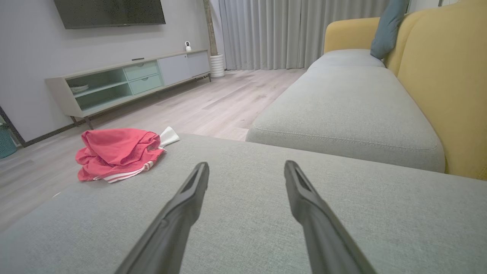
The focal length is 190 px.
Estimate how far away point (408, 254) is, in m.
0.20
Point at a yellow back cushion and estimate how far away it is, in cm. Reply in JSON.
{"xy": [442, 76], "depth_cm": 57.0}
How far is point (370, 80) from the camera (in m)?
0.91
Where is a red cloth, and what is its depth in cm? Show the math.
Location: (120, 149)
Endpoints: (75, 157), (158, 146)
Size in the image = √((158 - 75)² + (157 - 146)²) = 84 px
Real size ≈ 19.6 cm
Depth = focal length × real size / size in the image = 190 × 19.6 / 84 = 44.3 cm
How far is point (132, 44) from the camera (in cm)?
229.0
